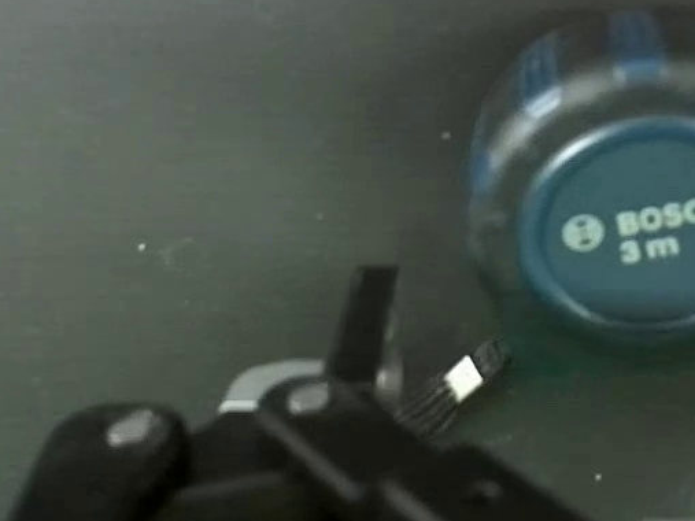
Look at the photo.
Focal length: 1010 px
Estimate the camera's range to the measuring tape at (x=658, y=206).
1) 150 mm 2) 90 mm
1) 150 mm
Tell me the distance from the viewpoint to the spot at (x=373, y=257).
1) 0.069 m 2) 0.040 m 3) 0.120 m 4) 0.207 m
4) 0.207 m
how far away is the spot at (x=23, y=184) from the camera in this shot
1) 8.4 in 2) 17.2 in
1) 8.4 in
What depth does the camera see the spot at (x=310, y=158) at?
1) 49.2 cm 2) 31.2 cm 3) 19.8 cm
3) 19.8 cm
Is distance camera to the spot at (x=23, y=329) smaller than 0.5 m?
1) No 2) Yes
2) Yes
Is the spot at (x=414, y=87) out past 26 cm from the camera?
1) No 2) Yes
1) No
